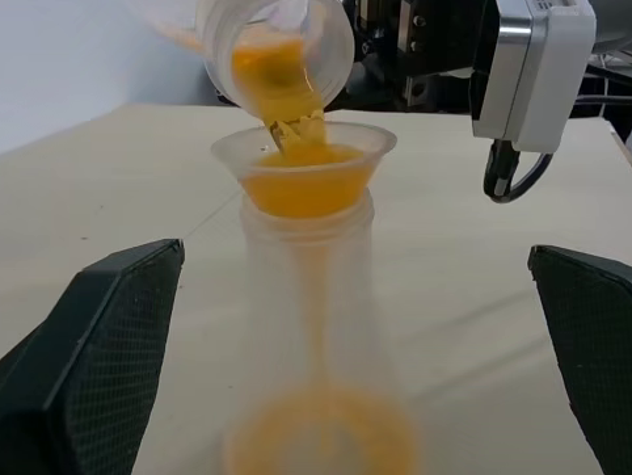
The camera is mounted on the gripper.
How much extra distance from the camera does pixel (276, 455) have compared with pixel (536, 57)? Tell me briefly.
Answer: Just about 89 mm.
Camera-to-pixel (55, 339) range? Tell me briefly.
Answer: Roughly 64 mm from the viewpoint.
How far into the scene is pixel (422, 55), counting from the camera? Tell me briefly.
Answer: Depth: 177 mm.
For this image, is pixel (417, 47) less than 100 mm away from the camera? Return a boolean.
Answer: false
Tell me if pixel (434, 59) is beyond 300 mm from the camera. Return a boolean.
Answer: false
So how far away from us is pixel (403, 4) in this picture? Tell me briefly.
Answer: It's about 175 mm away.
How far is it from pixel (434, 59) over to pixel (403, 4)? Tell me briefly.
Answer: Around 22 mm, point to point.
